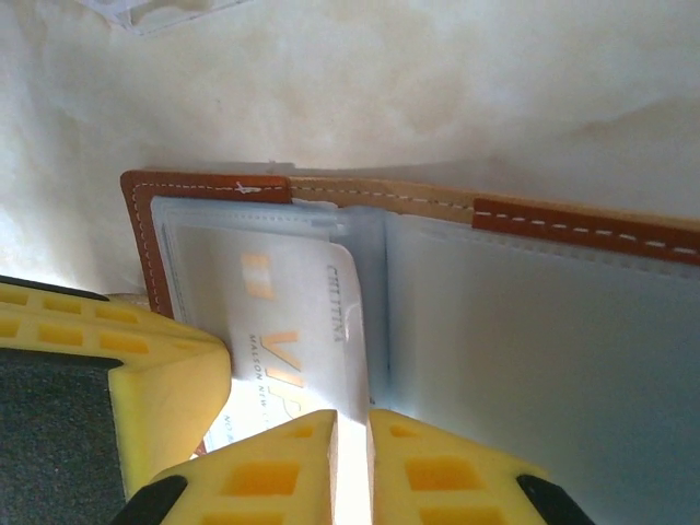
Input: what in-plane offset gets the end effector aligned with the pale credit card located at (x=290, y=328) in the wrist cam view
I need it in inches. Just the number. Positive means left and up.
Output: 0.6, 0.6
Input: how far the card holder located at (x=580, y=224) from gripper fingers
I need it in inches. Just the number.
Output: 2.4
Input: What's the approach distance from the fingertips to the pale credit card located at (x=290, y=328)? I need it in inches. Just the number.
Output: 0.7
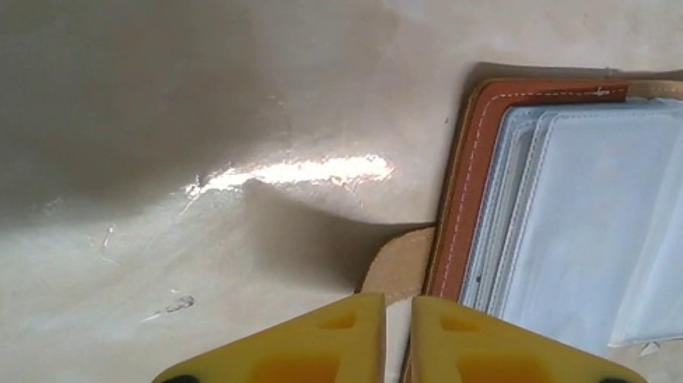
Input: how far the grey-blue pockets located at (x=657, y=214) from gripper fingers
I need it in inches. Just the number.
Output: 4.7
Input: What's the approach distance from the fingertips to the card holder located at (x=454, y=186)? I need it in inches. Just the number.
Output: 1.9
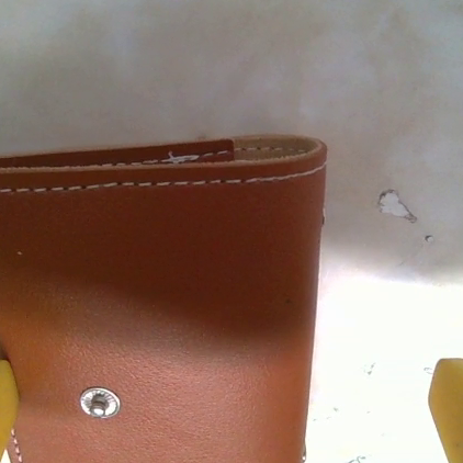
Input: how far the metal snap from gripper fingers
I need it in inches. Just the number.
Output: 1.1
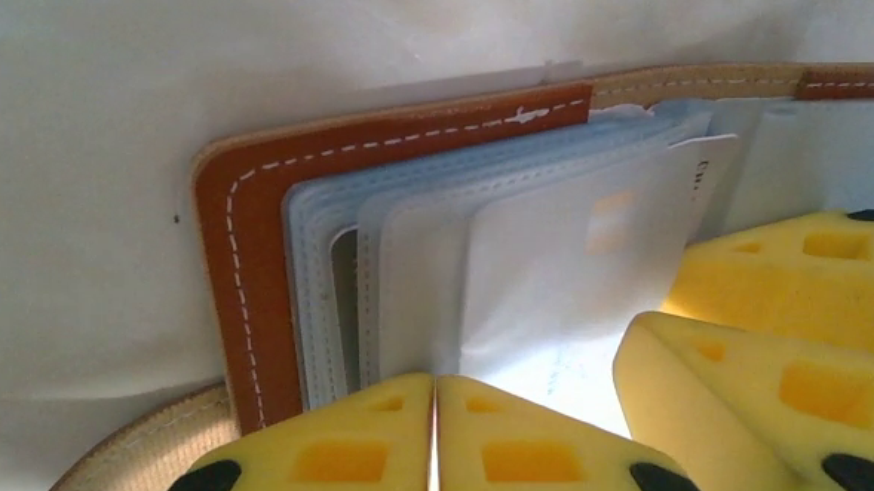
Input: how far the open holder located at (x=247, y=258) from gripper fingers
I need it in inches. Just the number.
Output: 1.6
